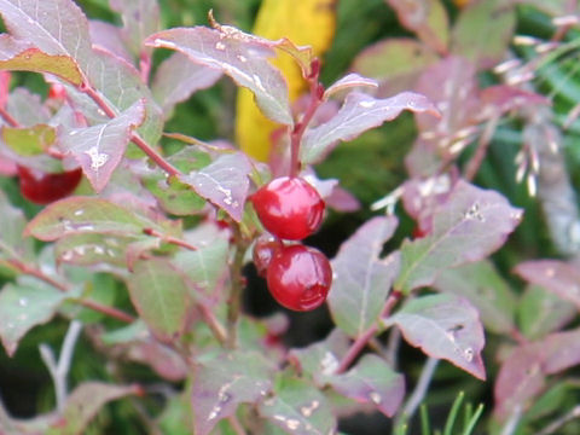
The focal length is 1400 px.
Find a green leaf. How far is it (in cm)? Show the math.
Pixel: (85, 219)
Opposite edges: (28, 224), (157, 225)
Size in pixels = √((157 - 28)² + (225 - 224)²) = 129 px
True size ≈ 1.6 cm
Distance from the camera = focal length × true size / size in pixels = 1400 × 1.6 / 129 = 17.4 cm
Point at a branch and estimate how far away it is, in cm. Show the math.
Pixel: (62, 361)
Opposite edges: (58, 411), (73, 320)
Size in pixels = √((73 - 58)² + (411 - 320)²) = 92 px
True size ≈ 1.4 cm
Distance from the camera = focal length × true size / size in pixels = 1400 × 1.4 / 92 = 21.3 cm
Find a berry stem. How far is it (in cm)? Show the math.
Pixel: (65, 289)
Opposite edges: (9, 261), (132, 322)
Size in pixels = √((132 - 9)² + (322 - 261)²) = 137 px
True size ≈ 2.0 cm
Distance from the camera = focal length × true size / size in pixels = 1400 × 2.0 / 137 = 20.4 cm
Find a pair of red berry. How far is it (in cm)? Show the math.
Pixel: (294, 260)
Opposite edges: (282, 178), (301, 309)
Size in pixels = √((301 - 282)² + (309 - 178)²) = 132 px
True size ≈ 1.6 cm
Distance from the camera = focal length × true size / size in pixels = 1400 × 1.6 / 132 = 17.0 cm
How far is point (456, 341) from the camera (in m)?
0.173
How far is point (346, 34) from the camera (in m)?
0.299
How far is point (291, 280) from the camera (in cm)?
16.4
